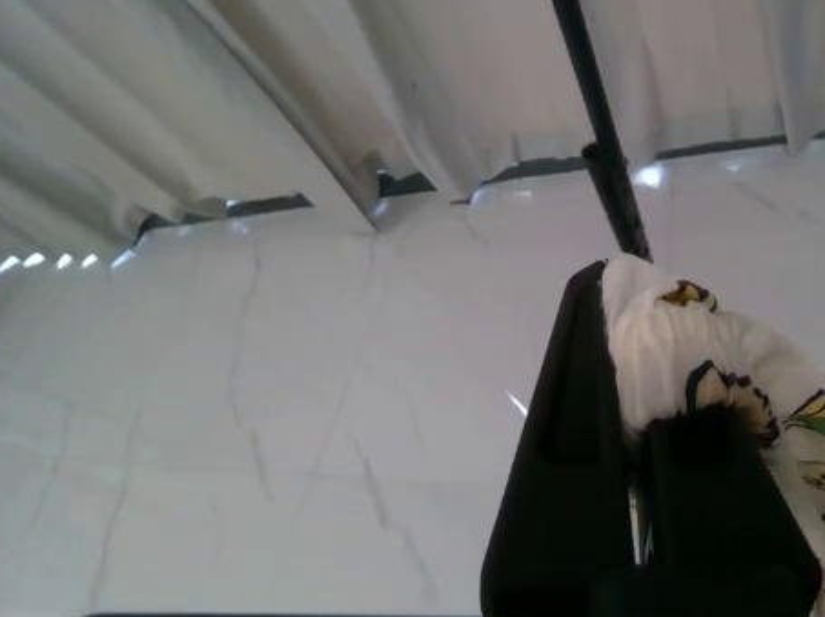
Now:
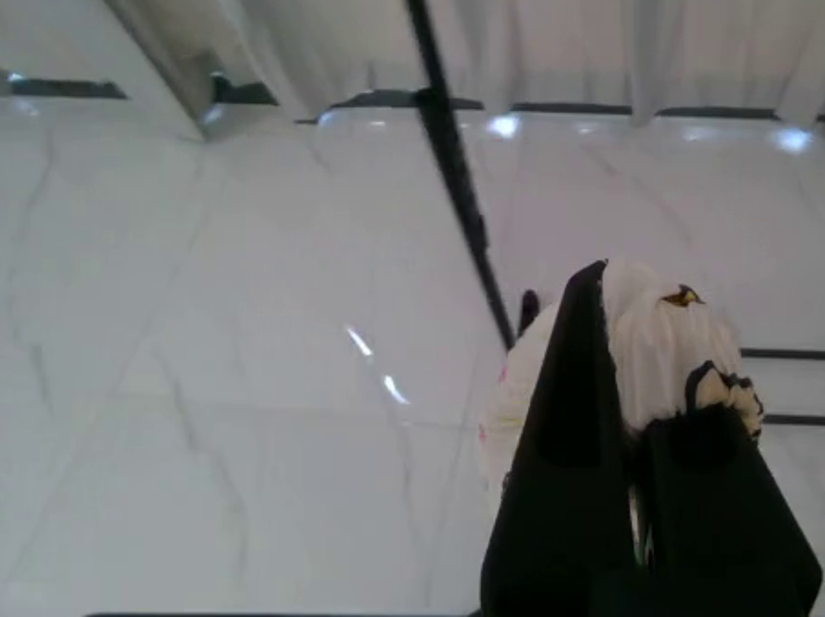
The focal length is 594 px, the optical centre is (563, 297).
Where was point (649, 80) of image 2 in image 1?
[801, 104]
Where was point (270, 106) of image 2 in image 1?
[428, 192]
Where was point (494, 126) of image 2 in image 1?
[641, 178]
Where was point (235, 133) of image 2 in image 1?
[401, 222]
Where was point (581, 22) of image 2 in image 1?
[720, 59]
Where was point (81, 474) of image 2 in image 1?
[293, 552]
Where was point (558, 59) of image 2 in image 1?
[698, 100]
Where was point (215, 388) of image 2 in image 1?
[401, 465]
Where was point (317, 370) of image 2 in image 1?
[493, 441]
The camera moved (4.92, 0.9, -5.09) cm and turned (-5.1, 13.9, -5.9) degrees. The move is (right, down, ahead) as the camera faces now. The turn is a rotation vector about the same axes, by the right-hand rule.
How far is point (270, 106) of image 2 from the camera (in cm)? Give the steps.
In image 1: (428, 192)
Lens distortion: small
Without the rotation = (428, 192) rotated by (5.1, -13.9, 5.9) degrees = (276, 101)
Shift in x = 276 - 270 = 6 px, too small to triangulate
Depth: about 170.2 cm
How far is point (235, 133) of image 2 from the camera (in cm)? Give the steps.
In image 1: (401, 222)
Lens distortion: small
Without the rotation = (401, 222) rotated by (5.1, -13.9, 5.9) degrees = (240, 130)
Shift in x = 240 - 235 = 5 px, too small to triangulate
Depth: about 165.2 cm
